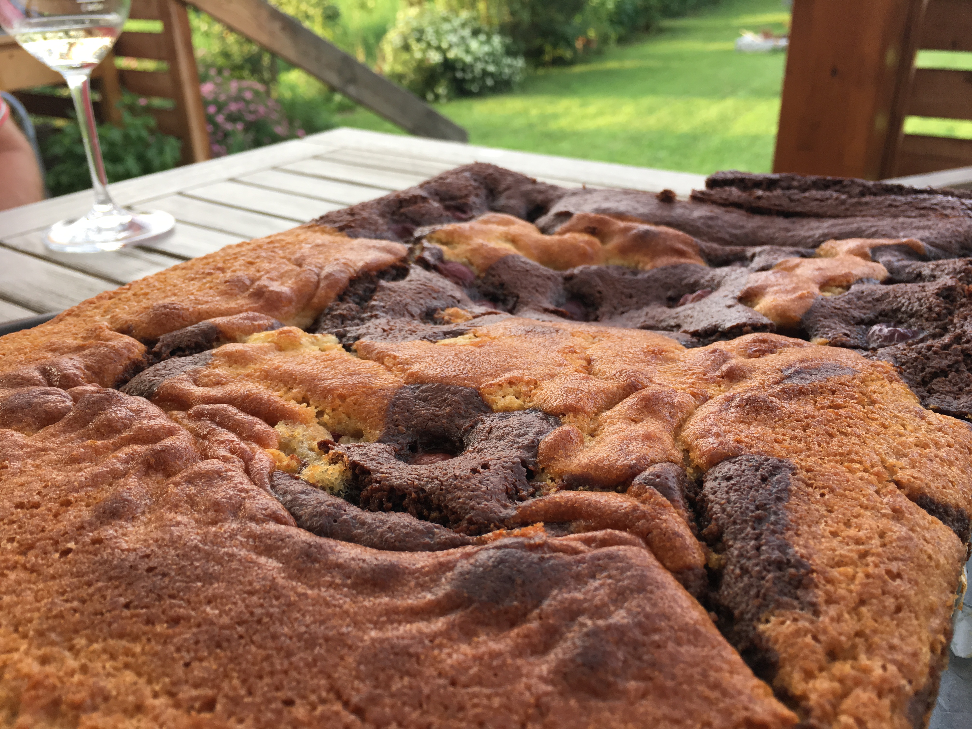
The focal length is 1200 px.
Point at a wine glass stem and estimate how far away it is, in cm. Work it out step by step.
Position in the image: (89, 134)
Opposite edges: (76, 73), (105, 205)
Span in pixels = √((105 - 76)² + (205 - 73)²) = 135 px
True span ≈ 7.2 cm
Distance = focal length · true span / span in pixels = 1200 · 7.2 / 135 = 64.0 cm
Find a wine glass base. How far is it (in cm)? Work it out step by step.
Position in the image: (108, 230)
Opposite edges: (44, 240), (175, 222)
Span in pixels = √((175 - 44)² + (240 - 222)²) = 132 px
True span ≈ 7.3 cm
Distance = focal length · true span / span in pixels = 1200 · 7.3 / 132 = 66.4 cm
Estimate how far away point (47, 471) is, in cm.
40.2
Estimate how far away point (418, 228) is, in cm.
52.9
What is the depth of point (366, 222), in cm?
52.8
